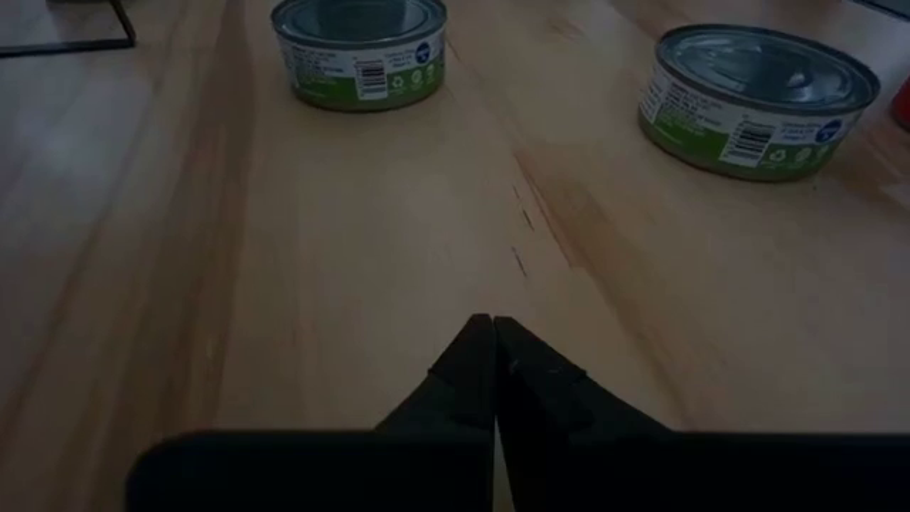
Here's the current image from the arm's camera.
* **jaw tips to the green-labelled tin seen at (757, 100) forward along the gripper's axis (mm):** 81
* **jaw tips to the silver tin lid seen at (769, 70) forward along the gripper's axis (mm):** 109
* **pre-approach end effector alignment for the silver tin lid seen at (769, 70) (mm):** right: 119; up: 65
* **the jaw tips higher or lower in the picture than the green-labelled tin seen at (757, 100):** lower
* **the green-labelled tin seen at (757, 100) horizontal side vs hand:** right
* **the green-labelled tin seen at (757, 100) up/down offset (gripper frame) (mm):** up: 53
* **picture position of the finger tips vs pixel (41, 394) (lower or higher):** higher
